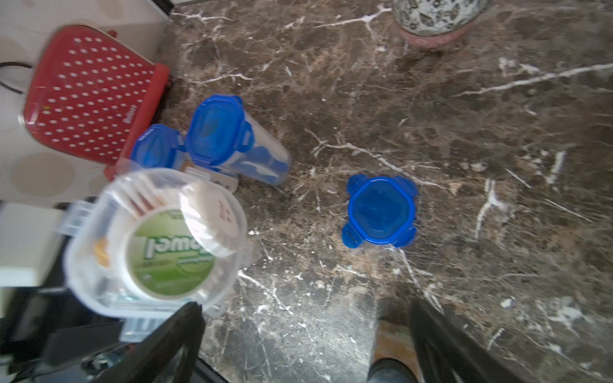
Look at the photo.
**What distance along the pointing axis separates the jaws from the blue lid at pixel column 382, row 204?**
7.6 in

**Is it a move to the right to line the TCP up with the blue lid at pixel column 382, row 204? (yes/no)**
Yes

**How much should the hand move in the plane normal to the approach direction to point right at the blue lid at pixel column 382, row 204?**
Right by 4.0 in / down by 2.3 in

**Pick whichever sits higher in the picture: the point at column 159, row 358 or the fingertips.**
The fingertips

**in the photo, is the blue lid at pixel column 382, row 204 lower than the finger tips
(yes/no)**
No

